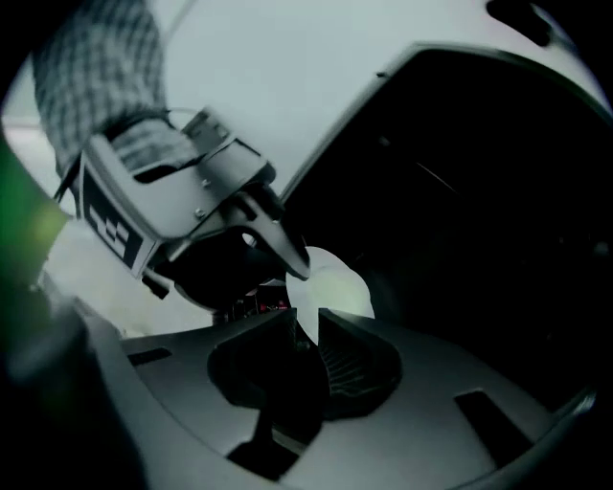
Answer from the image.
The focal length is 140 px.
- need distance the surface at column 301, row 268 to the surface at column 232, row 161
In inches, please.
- I get 4.2 inches.
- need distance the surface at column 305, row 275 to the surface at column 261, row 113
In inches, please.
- I get 16.5 inches.
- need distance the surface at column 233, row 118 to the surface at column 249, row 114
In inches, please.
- I get 1.9 inches.
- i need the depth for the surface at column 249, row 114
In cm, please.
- Depth: 29.6 centimeters.
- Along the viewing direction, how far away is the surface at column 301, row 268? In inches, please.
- Estimated at 5.4 inches.
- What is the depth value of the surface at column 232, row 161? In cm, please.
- 9.0 centimeters.
